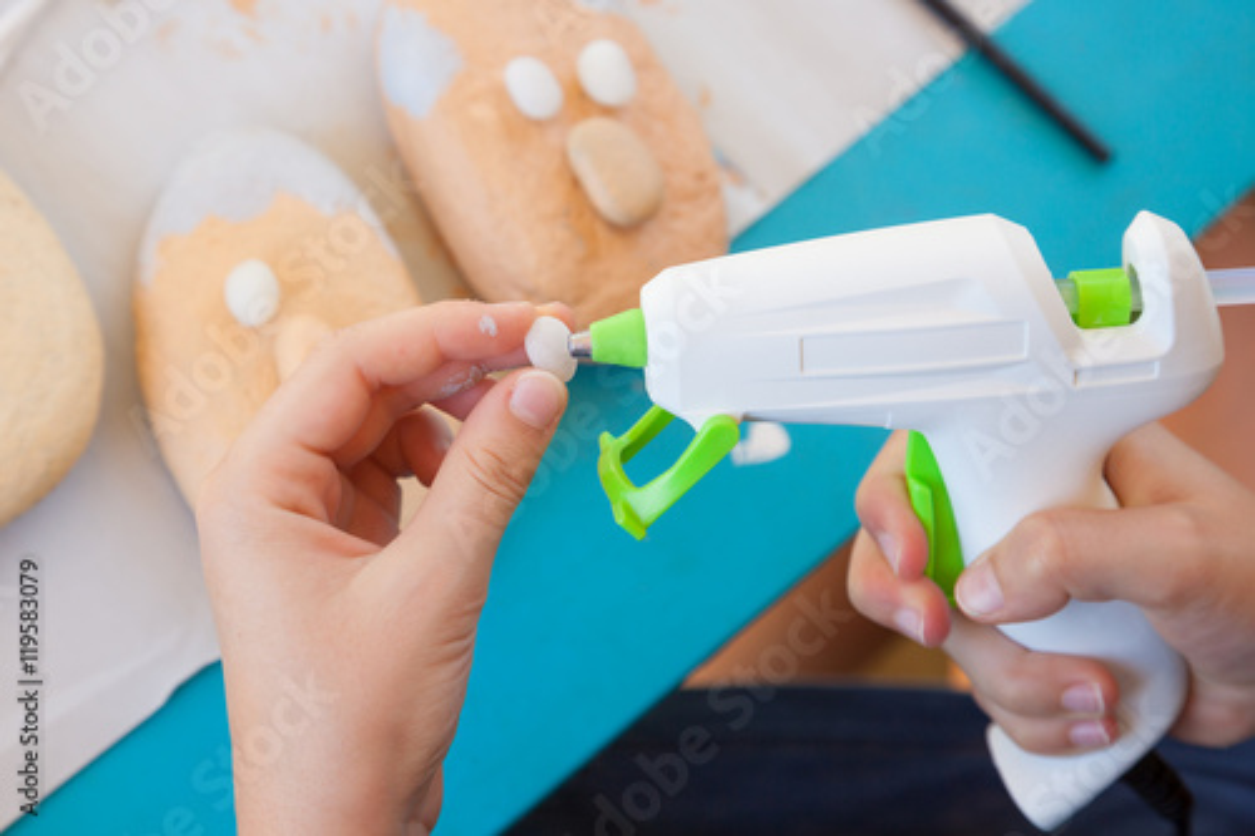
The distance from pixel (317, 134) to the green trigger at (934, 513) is 0.249 meters.
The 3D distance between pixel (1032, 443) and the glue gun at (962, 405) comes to 0.026 meters.
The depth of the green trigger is 0.370 meters.
